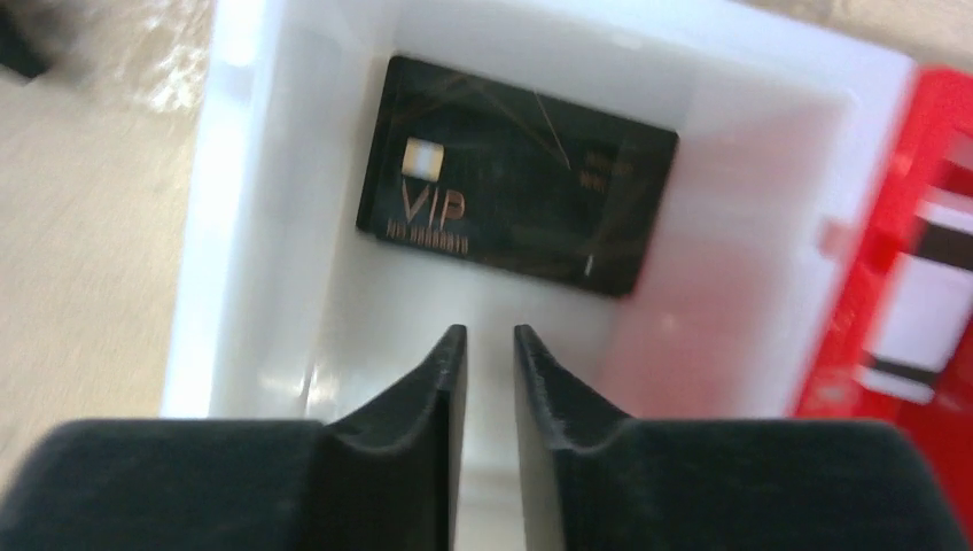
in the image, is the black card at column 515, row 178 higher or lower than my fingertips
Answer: higher
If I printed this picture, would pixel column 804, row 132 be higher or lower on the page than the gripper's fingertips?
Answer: higher
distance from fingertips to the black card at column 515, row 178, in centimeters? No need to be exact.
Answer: 5
